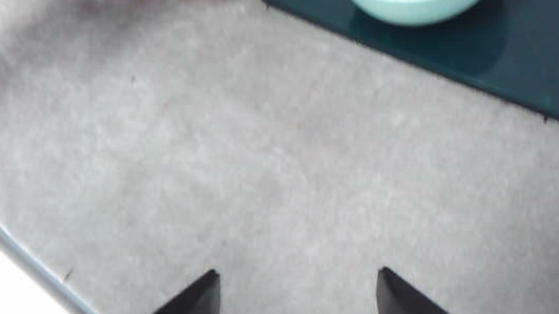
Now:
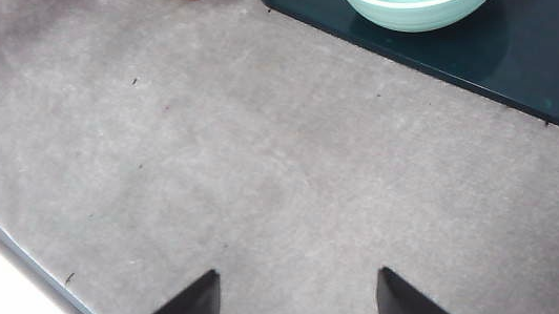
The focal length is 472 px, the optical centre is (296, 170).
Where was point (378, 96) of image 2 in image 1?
[377, 92]
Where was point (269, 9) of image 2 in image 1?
[267, 7]
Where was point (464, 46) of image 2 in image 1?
[463, 42]
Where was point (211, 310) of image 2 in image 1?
on the gripper
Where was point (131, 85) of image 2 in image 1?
[130, 83]
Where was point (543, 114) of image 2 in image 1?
[542, 110]
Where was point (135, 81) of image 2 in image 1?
[133, 79]
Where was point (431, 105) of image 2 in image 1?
[429, 101]
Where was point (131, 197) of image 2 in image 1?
[130, 195]
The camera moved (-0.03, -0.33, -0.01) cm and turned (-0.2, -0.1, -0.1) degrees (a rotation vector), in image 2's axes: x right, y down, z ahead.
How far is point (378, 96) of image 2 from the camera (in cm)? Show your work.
Match in image 1: (377, 92)
Lens distortion: small
With the camera's turn undone = (377, 92) rotated by (0.2, 0.1, 0.1) degrees = (378, 90)
Disparity in y = 90 − 96 = -6 px, too small to triangulate
Estimated depth ≈ 32.2 cm
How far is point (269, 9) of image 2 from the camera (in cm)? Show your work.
Match in image 1: (267, 7)
Lens distortion: small
With the camera's turn undone = (267, 7) rotated by (0.2, 0.1, 0.1) degrees = (268, 5)
Disparity in y = 5 − 9 = -4 px, too small to triangulate
Estimated depth ≈ 37.5 cm
